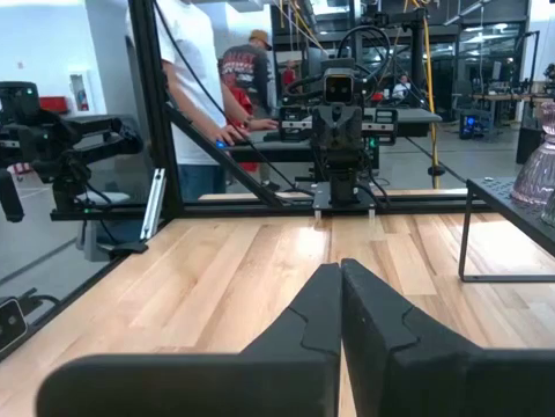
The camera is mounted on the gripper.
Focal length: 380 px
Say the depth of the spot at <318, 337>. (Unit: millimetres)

62 mm

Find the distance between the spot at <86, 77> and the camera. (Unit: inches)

121.5 in

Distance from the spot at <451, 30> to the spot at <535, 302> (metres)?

4.390 m

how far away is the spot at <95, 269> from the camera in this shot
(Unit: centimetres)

68.3 cm

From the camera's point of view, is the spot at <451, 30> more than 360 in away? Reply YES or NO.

NO

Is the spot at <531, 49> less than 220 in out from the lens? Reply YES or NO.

YES

